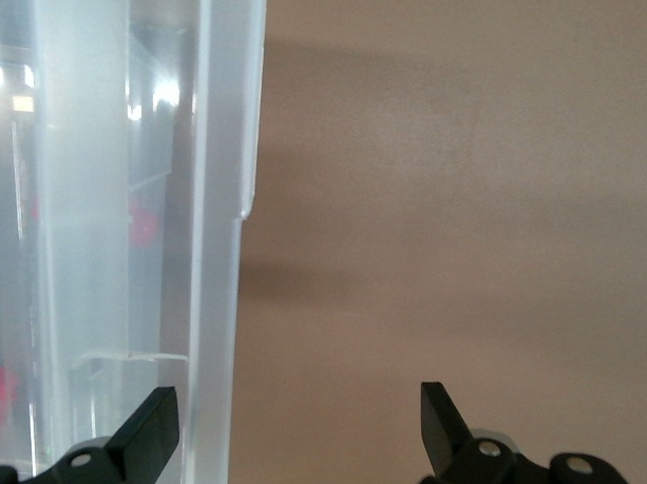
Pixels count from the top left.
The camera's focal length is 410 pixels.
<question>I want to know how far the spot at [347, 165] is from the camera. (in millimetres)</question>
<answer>293</answer>
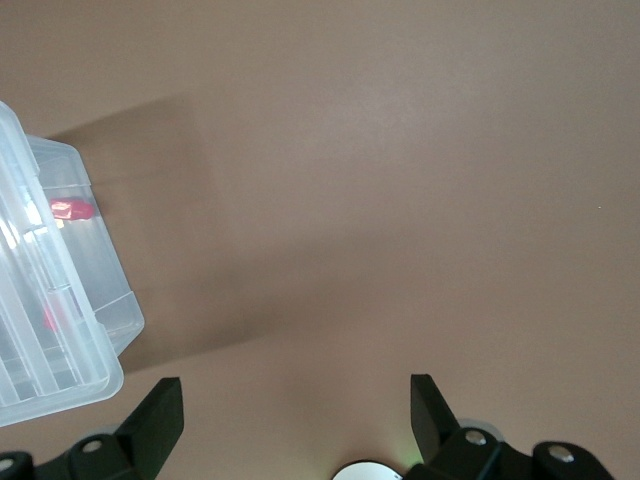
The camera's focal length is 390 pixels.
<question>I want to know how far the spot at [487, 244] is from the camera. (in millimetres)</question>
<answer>615</answer>
